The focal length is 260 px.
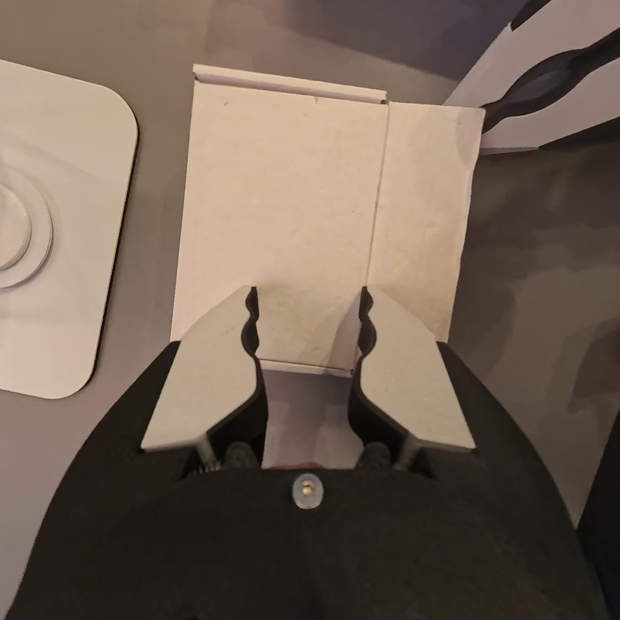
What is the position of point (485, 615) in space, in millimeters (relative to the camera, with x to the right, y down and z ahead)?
(24, 43, 36)

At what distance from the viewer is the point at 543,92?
0.158m

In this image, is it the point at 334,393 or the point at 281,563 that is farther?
the point at 334,393

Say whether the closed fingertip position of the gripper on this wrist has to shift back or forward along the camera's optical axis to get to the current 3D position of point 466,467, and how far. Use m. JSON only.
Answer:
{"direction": "back", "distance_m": 0.087}

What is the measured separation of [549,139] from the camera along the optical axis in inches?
5.40

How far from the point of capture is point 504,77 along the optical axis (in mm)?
128

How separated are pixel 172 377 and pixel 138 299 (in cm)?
15.0

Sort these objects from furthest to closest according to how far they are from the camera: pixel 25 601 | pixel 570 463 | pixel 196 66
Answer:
pixel 570 463
pixel 196 66
pixel 25 601

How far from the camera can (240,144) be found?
0.451 ft

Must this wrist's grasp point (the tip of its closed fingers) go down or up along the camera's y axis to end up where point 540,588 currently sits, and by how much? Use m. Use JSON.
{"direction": "down", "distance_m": 0.052}

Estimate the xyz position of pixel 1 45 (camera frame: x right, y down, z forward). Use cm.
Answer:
(-21.4, -18.4, 18.1)

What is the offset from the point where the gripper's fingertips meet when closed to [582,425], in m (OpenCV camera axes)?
(0.220, 0.104, 0.067)

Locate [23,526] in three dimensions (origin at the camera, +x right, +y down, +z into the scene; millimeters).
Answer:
(-222, 168, 202)

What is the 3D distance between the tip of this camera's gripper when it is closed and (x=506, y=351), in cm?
17.2

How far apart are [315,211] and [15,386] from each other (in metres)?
0.252

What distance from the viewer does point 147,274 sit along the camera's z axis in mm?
194

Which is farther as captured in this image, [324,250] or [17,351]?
[17,351]

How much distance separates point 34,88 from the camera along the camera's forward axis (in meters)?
0.180

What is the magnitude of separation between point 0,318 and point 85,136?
14.4 cm

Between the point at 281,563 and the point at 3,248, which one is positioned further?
the point at 3,248

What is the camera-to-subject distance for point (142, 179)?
0.623 ft

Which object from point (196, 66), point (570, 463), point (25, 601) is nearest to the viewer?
point (25, 601)

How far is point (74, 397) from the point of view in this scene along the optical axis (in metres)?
0.197

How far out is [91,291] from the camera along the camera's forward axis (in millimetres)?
190

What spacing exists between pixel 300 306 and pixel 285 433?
11.8cm

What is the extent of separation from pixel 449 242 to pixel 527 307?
0.117 metres

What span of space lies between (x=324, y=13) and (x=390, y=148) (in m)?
0.137
